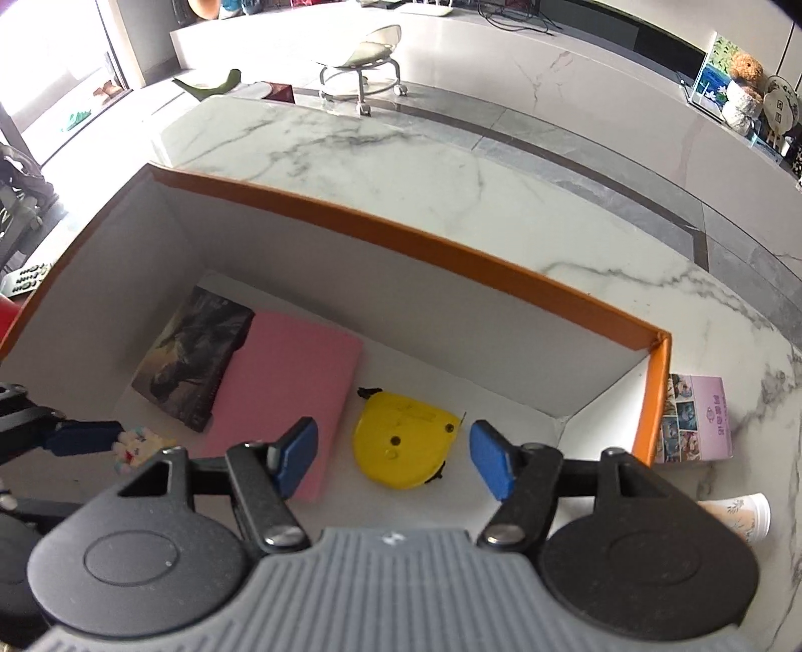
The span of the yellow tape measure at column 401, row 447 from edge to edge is 51 millimeters.
